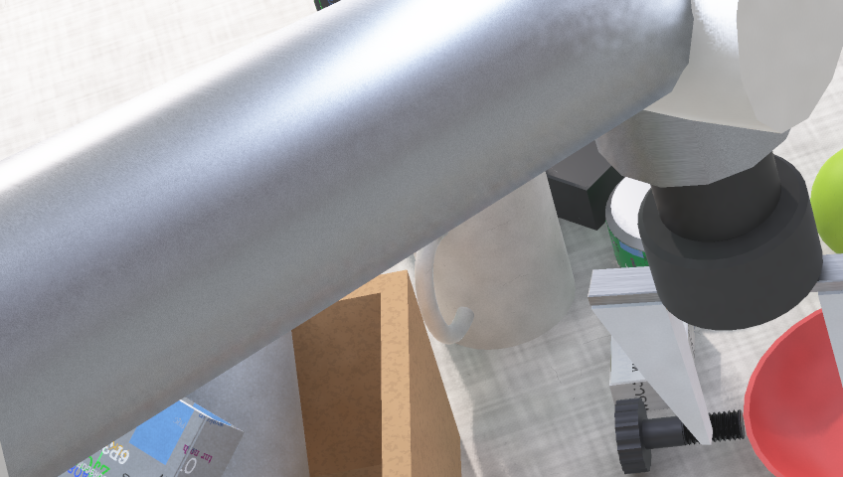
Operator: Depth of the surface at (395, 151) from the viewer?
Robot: Around 77.0 cm.
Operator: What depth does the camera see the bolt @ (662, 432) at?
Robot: Around 139.3 cm.
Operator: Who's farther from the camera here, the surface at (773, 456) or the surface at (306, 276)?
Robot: The surface at (773, 456).
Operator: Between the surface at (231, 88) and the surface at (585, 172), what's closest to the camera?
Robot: The surface at (231, 88).
